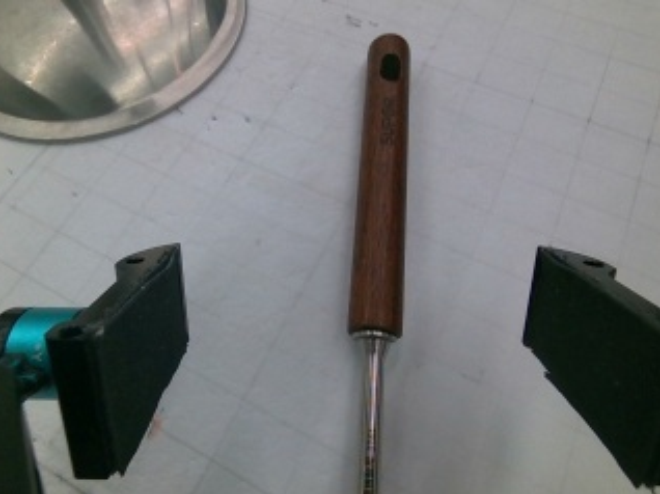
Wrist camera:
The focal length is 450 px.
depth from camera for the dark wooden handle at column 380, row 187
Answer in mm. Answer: The range from the camera to the dark wooden handle at column 380, row 187 is 157 mm.
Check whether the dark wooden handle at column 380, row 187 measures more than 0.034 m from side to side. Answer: No.
